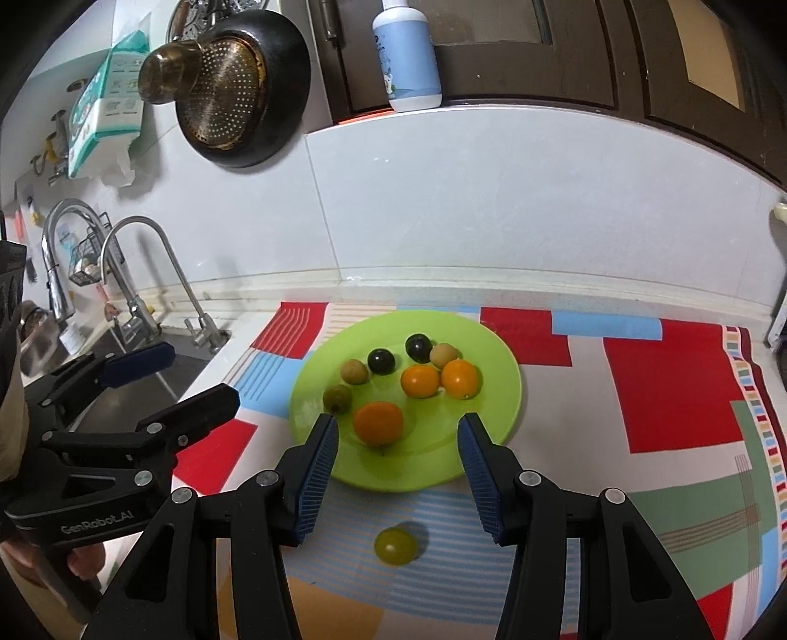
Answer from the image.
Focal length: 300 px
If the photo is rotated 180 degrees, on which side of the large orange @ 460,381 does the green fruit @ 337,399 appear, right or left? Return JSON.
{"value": "right"}
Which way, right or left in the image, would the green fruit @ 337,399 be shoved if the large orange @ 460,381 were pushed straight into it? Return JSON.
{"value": "left"}
